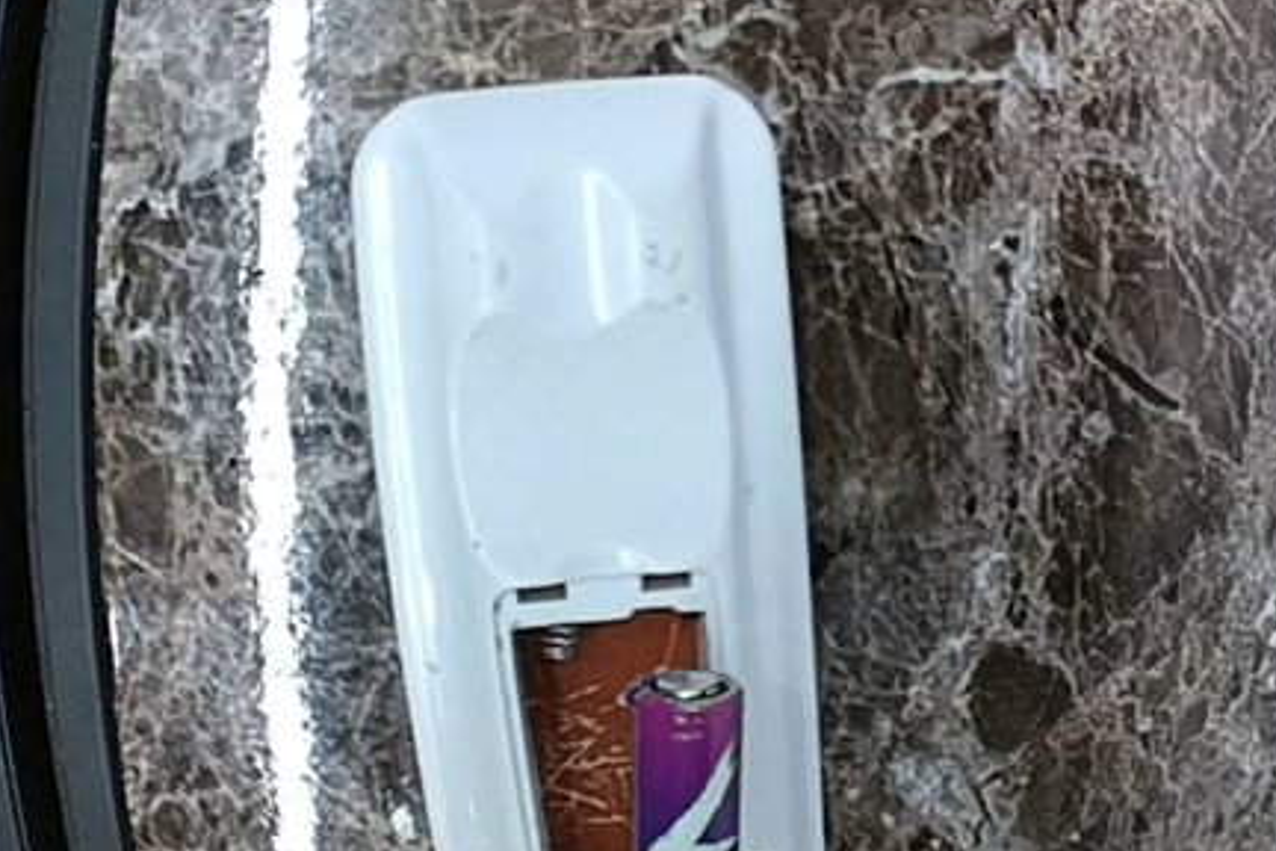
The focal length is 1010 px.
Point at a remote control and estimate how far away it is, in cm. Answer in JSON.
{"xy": [574, 421], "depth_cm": 10.6}
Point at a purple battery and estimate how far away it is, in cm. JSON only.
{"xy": [686, 814], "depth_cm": 8.4}
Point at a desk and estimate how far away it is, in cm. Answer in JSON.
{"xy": [1091, 654], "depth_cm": 13.7}
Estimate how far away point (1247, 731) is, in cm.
14.2
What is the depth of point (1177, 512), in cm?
13.8
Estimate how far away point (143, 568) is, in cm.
12.1
